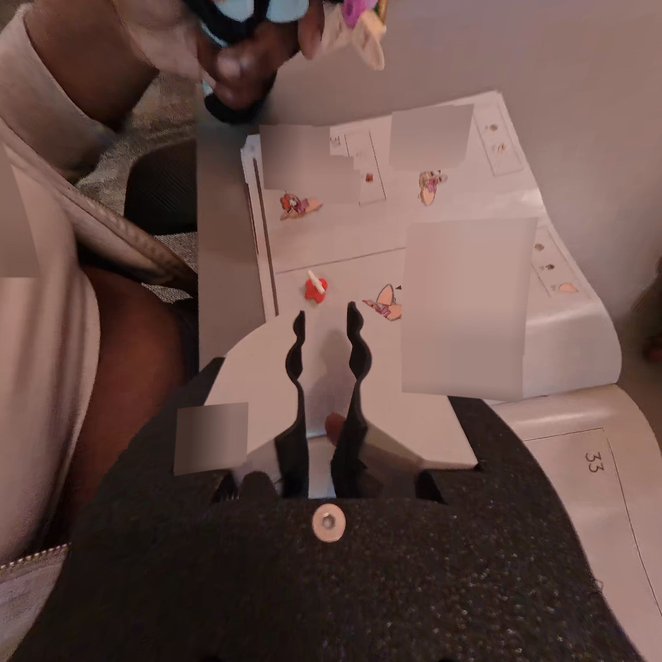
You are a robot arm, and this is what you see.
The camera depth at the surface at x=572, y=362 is 14.3 centimeters.
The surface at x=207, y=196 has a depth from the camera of 19.3 centimeters.
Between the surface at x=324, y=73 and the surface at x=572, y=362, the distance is 25.3 centimeters.
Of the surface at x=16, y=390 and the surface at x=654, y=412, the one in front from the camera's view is the surface at x=16, y=390.
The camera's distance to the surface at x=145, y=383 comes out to 17.4 centimeters.
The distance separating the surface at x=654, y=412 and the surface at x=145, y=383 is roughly 28.0 centimeters.
